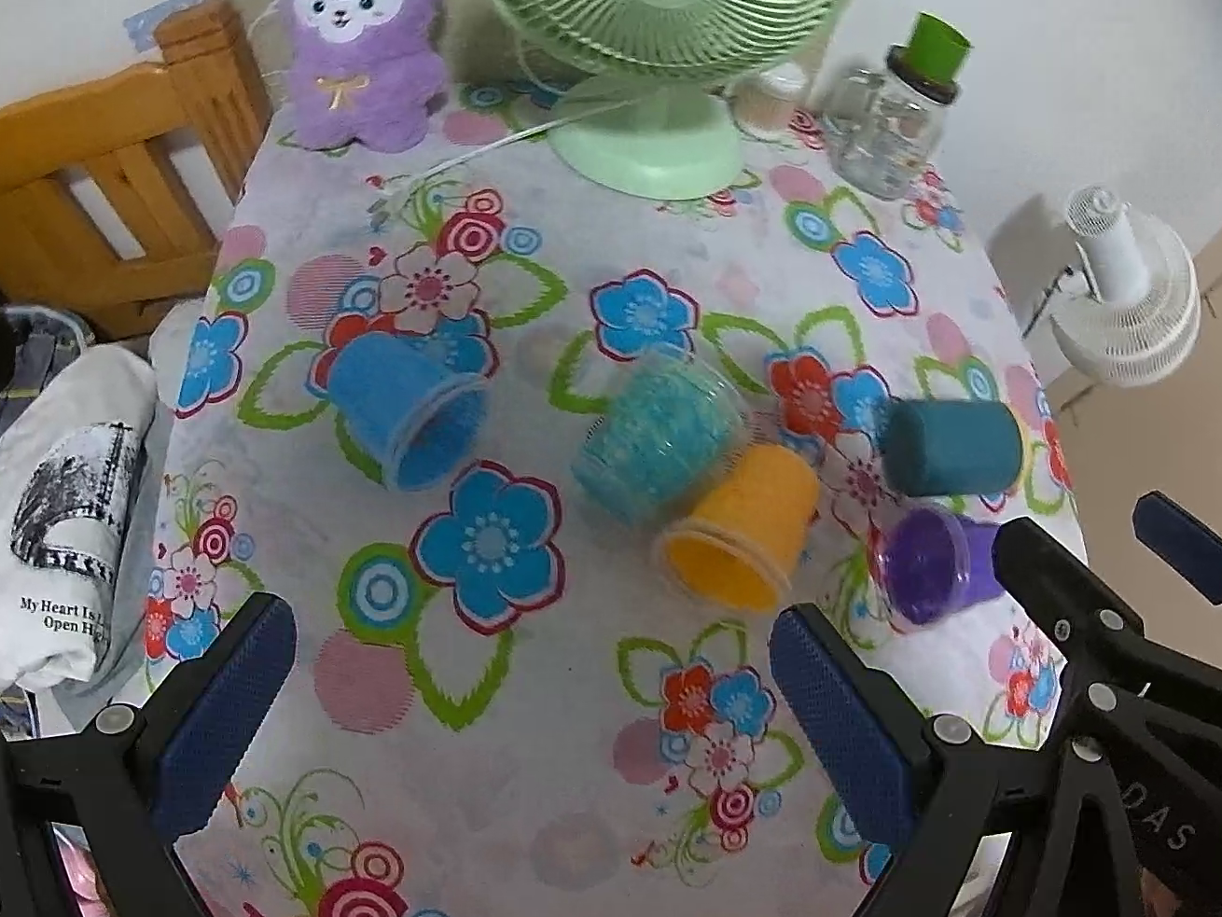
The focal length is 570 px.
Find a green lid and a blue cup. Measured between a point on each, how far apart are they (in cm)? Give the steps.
Green lid: pixel (935, 55), depth ≈ 29.8 cm
Blue cup: pixel (411, 412), depth ≈ 27.2 cm
Difference in the image plane ≈ 48.6 cm
Depth difference = 29.8 − 27.2 = 2.6 cm
Straight-line distance = √(difference in the image plane² + depth difference²) = √(48.6² + 2.6²) = 48.7 cm
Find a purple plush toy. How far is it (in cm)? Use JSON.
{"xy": [365, 76], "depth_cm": 37.1}
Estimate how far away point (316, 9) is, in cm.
33.0
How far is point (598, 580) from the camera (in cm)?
30.9
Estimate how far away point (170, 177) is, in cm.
51.1
